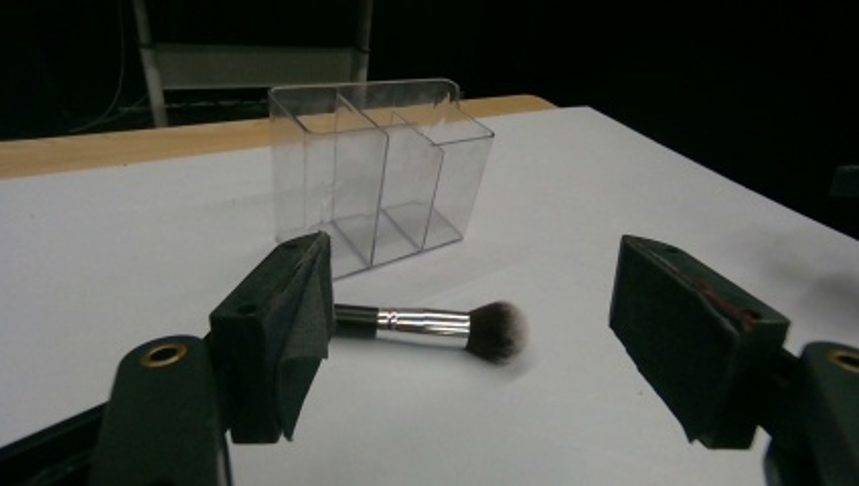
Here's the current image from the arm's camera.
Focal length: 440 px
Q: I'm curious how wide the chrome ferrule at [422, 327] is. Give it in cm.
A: approx. 1.9 cm
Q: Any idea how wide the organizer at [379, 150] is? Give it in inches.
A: approx. 5.1 in
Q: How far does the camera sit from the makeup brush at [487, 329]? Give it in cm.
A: approx. 24.1 cm
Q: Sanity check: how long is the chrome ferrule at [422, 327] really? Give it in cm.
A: approx. 5.1 cm
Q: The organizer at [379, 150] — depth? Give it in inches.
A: approx. 9.1 in
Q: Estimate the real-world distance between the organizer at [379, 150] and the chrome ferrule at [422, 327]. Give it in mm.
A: approx. 97 mm
